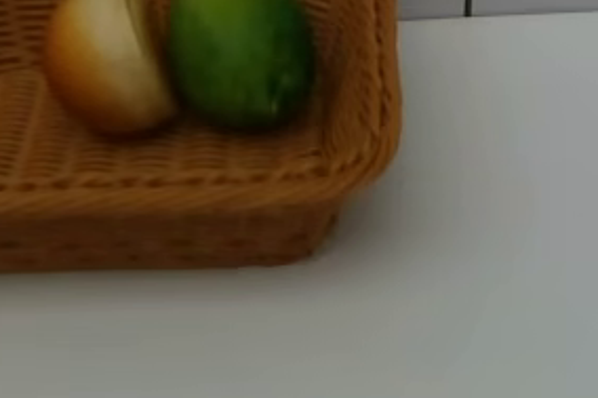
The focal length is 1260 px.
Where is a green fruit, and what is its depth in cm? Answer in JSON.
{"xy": [241, 36], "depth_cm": 52.2}
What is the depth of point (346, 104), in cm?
53.3
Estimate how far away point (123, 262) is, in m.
0.509
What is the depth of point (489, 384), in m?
0.461
